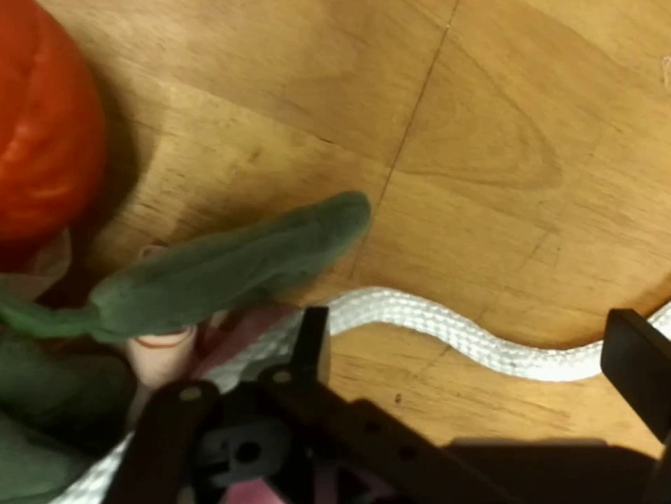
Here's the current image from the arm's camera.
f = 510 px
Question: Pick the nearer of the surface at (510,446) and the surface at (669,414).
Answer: The surface at (510,446)

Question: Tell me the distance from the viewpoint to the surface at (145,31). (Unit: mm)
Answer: Roughly 173 mm

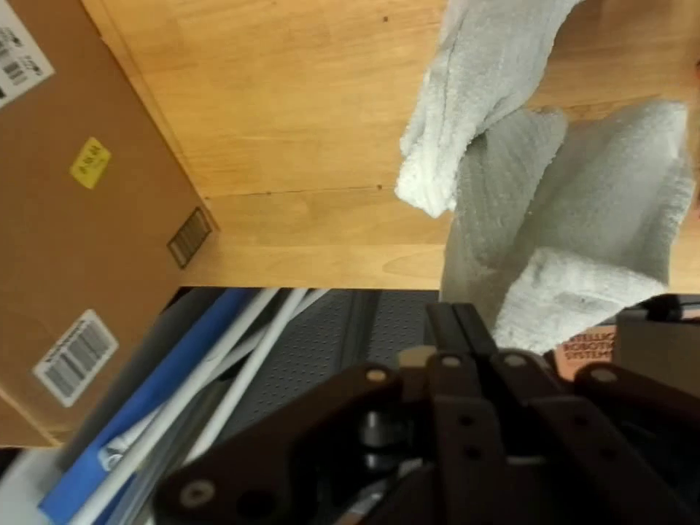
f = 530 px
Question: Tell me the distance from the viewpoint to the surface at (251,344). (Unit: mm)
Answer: Roughly 1252 mm

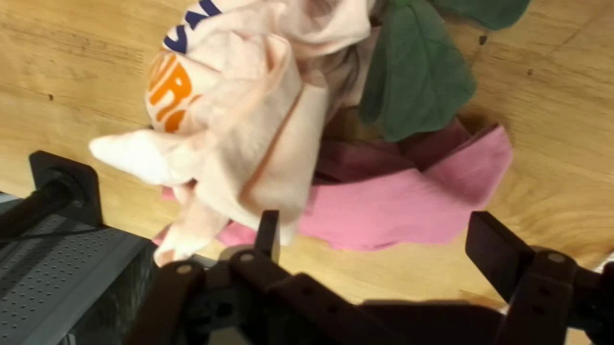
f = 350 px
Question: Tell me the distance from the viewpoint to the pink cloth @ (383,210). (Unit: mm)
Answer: Roughly 256 mm

